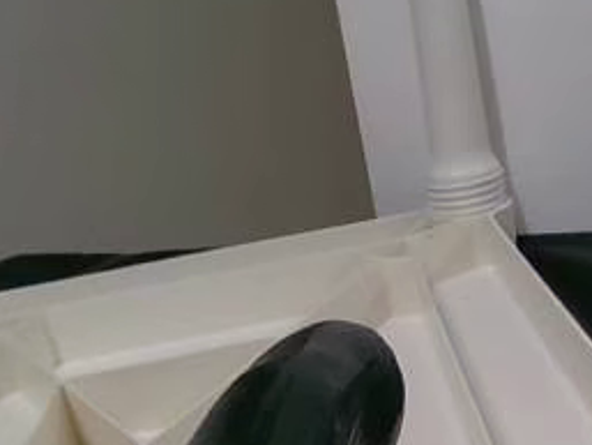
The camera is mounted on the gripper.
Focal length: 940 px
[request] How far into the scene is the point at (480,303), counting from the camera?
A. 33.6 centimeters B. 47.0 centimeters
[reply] B.
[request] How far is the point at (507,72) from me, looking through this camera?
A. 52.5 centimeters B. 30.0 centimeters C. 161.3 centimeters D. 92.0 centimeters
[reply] A.
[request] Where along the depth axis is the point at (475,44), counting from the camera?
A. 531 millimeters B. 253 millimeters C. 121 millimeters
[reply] A.
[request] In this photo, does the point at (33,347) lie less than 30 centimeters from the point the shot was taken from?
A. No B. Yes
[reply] A.
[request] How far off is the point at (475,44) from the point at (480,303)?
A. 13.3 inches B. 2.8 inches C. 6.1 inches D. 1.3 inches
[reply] C.
